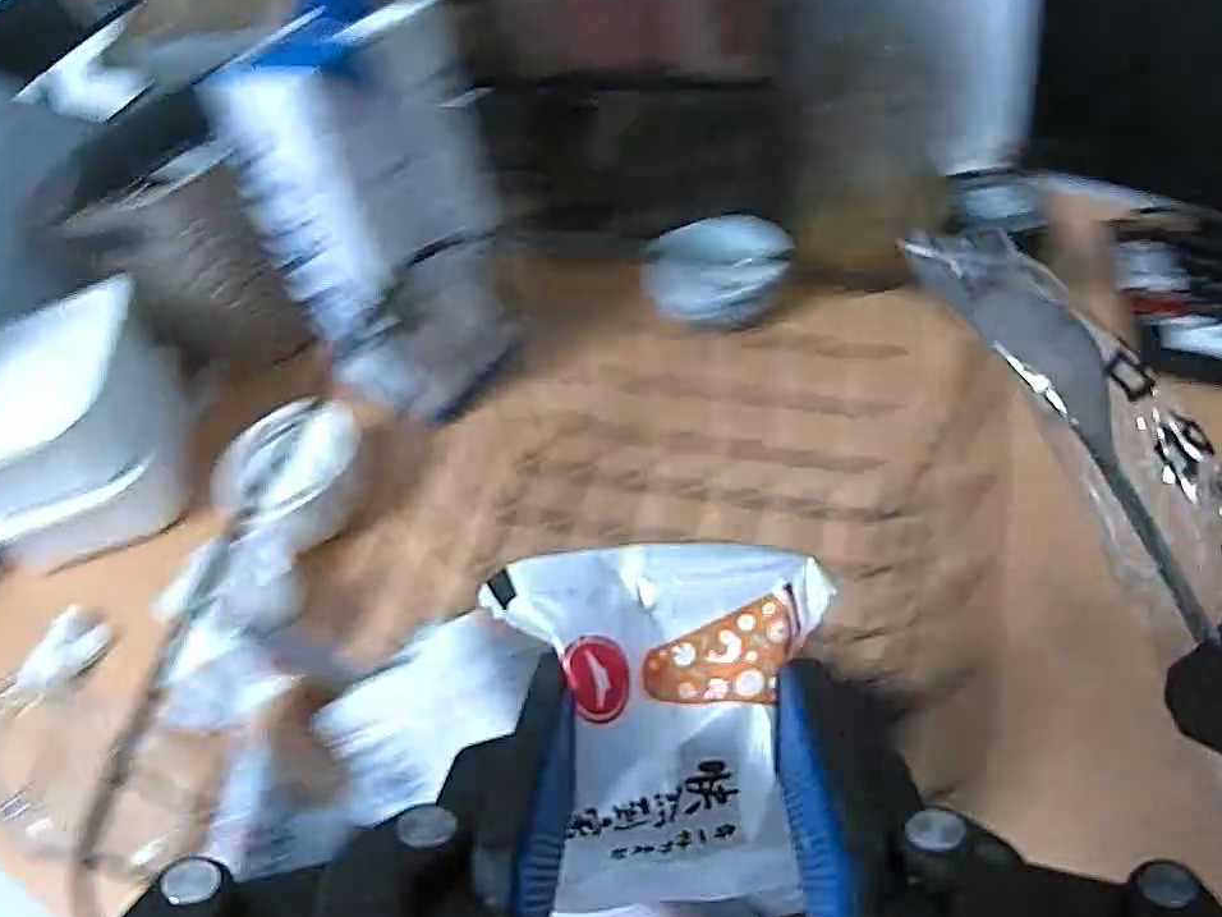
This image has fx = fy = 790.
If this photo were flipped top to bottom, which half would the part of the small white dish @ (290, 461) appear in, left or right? left
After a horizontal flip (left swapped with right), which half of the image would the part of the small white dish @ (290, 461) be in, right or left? right
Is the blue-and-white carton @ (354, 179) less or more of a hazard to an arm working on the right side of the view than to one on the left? less
